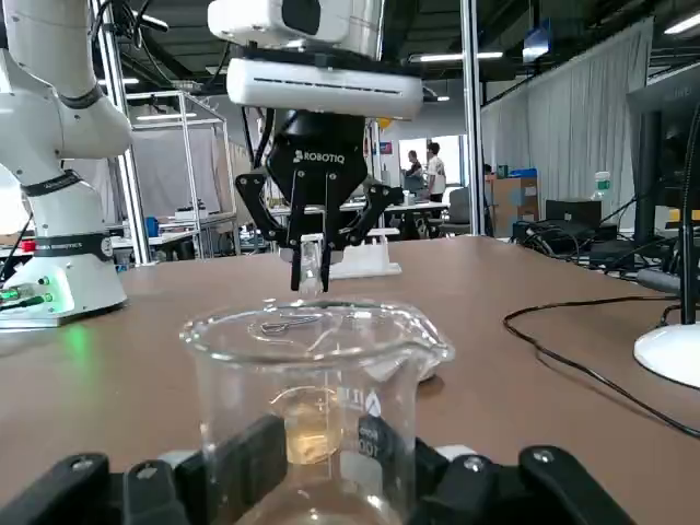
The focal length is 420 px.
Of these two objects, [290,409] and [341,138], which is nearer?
[290,409]

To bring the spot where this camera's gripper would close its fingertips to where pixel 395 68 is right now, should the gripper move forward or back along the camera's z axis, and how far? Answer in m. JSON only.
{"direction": "forward", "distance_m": 0.110}

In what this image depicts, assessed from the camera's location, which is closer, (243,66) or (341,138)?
(243,66)

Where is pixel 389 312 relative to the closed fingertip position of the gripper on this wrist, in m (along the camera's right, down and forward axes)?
(0.025, -0.034, 0.025)

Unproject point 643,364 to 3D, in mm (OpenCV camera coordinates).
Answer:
(290, 100, 417)

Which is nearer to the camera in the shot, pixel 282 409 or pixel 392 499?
pixel 392 499

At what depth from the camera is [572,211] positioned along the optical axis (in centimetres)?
123.6

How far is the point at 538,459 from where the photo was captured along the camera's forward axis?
0.321 feet

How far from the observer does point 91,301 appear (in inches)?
30.31

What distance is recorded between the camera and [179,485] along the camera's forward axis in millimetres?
103

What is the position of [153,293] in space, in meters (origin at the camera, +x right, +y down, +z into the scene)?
(-0.444, 0.066, 0.947)

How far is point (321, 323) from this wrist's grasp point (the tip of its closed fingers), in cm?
3.5

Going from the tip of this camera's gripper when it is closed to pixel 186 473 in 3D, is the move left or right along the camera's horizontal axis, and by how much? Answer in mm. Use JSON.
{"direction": "left", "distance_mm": 33}

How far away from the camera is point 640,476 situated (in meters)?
0.271

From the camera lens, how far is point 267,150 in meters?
0.348

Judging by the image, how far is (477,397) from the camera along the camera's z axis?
38.7cm

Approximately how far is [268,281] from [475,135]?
87.0 cm

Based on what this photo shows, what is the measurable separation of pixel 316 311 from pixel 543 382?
1.029ft

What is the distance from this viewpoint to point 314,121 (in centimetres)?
29.4

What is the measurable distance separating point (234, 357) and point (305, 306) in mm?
79

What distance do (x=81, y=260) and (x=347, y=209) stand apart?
0.630 metres

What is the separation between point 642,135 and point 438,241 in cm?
62.5

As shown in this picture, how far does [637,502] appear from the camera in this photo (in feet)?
0.822

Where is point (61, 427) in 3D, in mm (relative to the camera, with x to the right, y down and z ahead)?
(-269, 151, 390)

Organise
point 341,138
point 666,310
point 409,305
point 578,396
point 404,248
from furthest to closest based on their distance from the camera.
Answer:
point 404,248
point 409,305
point 666,310
point 578,396
point 341,138

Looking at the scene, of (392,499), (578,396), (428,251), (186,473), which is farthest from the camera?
(428,251)

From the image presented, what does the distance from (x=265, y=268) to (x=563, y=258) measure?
752 millimetres
